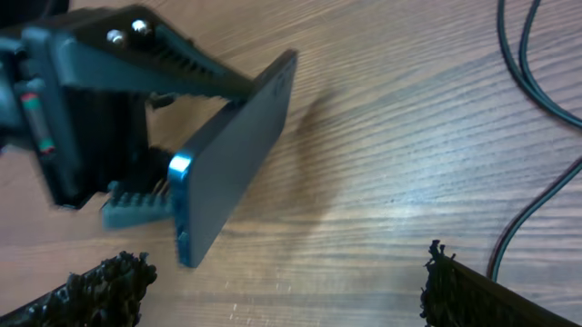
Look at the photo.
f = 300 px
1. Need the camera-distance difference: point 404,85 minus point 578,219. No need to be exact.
Roughly 7 centimeters
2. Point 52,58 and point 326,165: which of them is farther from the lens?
Point 326,165
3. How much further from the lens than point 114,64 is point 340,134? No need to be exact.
Roughly 17 centimeters
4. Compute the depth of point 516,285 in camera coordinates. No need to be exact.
Roughly 21 centimeters
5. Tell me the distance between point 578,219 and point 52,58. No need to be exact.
Roughly 32 centimeters
